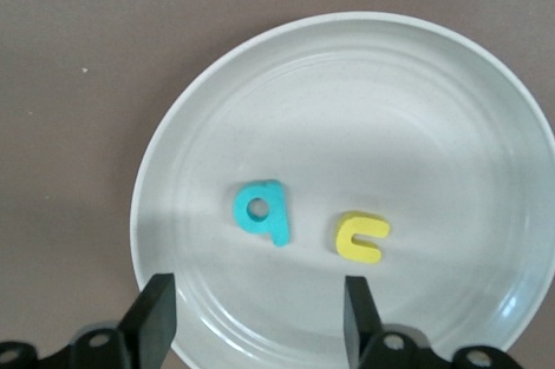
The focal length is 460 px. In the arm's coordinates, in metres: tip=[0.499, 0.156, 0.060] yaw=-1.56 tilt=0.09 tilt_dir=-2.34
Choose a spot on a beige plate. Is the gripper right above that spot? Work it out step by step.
Beige plate: at (444, 143)
Going straight down, the gripper lands at: (260, 235)
Offset right in the image ≈ 0.089 m
Offset up in the image ≈ 0.042 m
Image right, in the arm's axes = (cos(yaw), sin(yaw)) = (cos(-1.56), sin(-1.56)) = (0.011, -1.000)
Image up, in the arm's axes = (-sin(yaw), cos(yaw)) = (1.000, 0.011)
Move = offset right · image right + offset up · image up = 0.089 · (0.011, -1.000) + 0.042 · (1.000, 0.011) = (0.043, -0.089) m
Goal = tip + move = (0.499, 0.156) + (0.043, -0.089) = (0.542, 0.067) m
Length of the move = √(0.043² + (-0.089)²) = 0.099 m
Lined up (within 0.02 m)? 0.099 ≥ 0.02, so no
